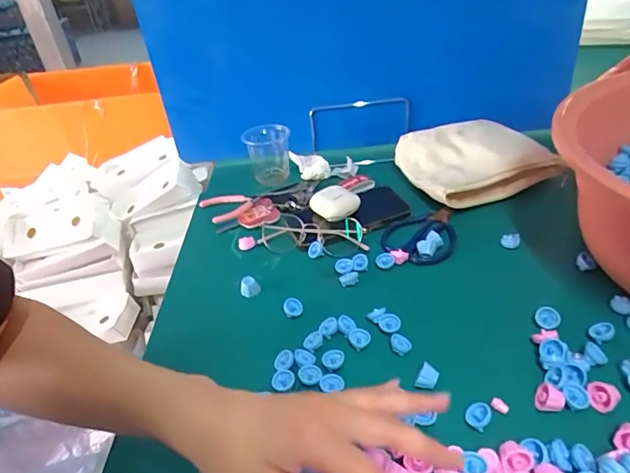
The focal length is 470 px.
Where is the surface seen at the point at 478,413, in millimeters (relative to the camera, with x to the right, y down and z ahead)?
(121, 131, 346)

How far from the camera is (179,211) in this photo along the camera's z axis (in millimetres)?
844

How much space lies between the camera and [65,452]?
2.742 ft

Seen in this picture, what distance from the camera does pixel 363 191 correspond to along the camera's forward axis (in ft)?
2.003

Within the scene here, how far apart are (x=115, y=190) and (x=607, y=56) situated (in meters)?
1.137

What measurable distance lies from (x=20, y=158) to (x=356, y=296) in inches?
45.51

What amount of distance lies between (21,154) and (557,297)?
1314 millimetres

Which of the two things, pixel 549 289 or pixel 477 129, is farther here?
pixel 477 129

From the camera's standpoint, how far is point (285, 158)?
0.674 metres

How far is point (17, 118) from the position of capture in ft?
4.067

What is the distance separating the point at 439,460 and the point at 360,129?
1.912ft

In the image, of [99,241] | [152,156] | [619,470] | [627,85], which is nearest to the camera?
[619,470]

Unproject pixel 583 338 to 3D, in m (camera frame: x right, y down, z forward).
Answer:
(0.227, 0.086, 0.395)

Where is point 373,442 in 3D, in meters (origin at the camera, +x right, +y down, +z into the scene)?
(0.032, 0.114, 0.258)

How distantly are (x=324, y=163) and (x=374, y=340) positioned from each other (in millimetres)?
311

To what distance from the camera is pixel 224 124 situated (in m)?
0.690

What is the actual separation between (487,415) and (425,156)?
349 mm

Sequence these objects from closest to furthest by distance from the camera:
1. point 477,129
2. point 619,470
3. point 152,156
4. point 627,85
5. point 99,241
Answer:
point 619,470 → point 627,85 → point 477,129 → point 99,241 → point 152,156

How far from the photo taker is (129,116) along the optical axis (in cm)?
117.4

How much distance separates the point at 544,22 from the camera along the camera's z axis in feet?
2.253

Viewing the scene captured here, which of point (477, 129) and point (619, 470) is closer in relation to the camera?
point (619, 470)

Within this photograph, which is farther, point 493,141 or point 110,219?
point 110,219

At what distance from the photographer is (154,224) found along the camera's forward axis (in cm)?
86.0
